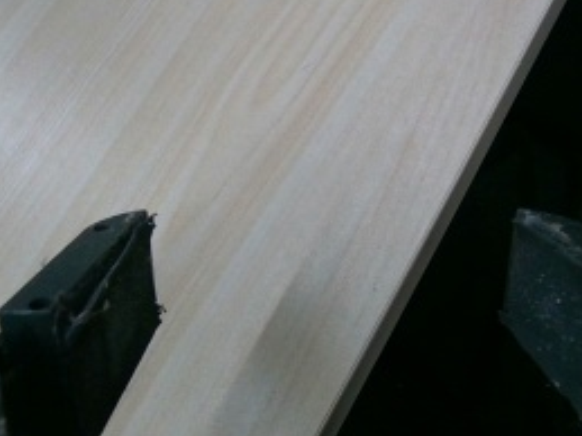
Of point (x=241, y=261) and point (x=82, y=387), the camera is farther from point (x=241, y=261).
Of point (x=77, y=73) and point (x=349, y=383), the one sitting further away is point (x=77, y=73).
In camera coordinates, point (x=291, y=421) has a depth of 115mm.
